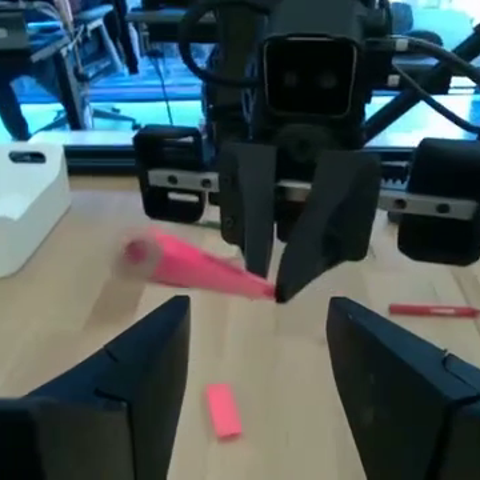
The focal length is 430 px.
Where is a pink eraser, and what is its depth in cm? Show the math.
Location: (220, 408)
Edges: (218, 384), (228, 439)
Size in pixels = √((228 - 218)² + (439 - 384)²) = 56 px
True size ≈ 4.5 cm
Distance from the camera = focal length · true size / size in pixels = 430 · 4.5 / 56 = 34.6 cm
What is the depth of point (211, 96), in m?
0.597
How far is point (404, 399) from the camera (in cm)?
6.8
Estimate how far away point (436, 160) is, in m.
0.201
